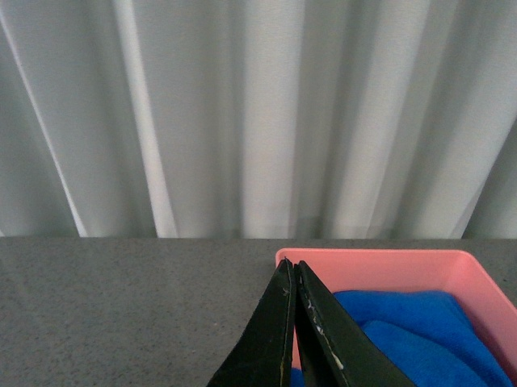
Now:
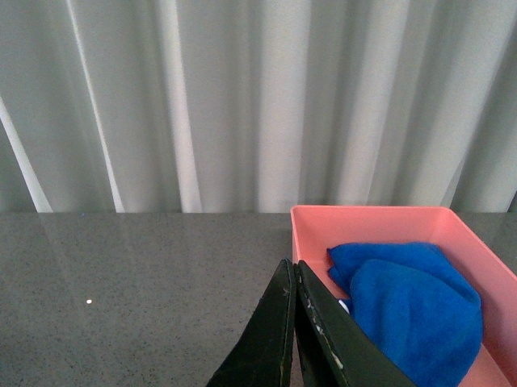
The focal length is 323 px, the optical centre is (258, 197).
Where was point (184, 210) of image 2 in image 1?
[158, 235]
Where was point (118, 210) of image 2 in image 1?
[81, 235]
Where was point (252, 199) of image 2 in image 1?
[236, 221]
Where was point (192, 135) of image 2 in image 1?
[161, 152]
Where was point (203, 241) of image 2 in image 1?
[175, 278]
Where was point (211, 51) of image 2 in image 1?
[181, 51]
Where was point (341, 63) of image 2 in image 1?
[342, 67]
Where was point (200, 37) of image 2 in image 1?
[166, 34]
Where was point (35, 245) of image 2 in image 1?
out of view
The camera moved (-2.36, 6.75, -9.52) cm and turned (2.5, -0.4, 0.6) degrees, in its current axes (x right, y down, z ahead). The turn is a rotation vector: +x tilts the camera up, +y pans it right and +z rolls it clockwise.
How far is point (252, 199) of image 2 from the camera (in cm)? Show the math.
In image 1: (236, 221)
Lens distortion: small
With the camera's turn undone = (236, 221) rotated by (-2.5, 0.4, -0.6) degrees = (239, 235)
Disparity in y = 235 − 199 = 36 px
Pixels from centre = 235 − 197 = 38 px
Depth = (focal length × move down − pixels from centre × move ahead) / disparity = (323 × 6.75 − 38 × (-9.52)) / 36 = (2180.25 − (-361.76)) / 36 = 2542.01 / 36 = 70.6 cm
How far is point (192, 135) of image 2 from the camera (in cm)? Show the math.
In image 1: (161, 152)
Lens distortion: small
With the camera's turn undone = (161, 152) rotated by (-2.5, 0.4, -0.6) degrees = (164, 167)
Disparity in y = 167 − 135 = 32 px
Pixels from centre = 167 − 197 = -30 px
Depth = (focal length × move down − pixels from centre × move ahead) / disparity = (323 × 6.75 − (-30) × (-9.52)) / 32 = (2180.25 − 285.6) / 32 = 1894.65 / 32 = 59.2 cm
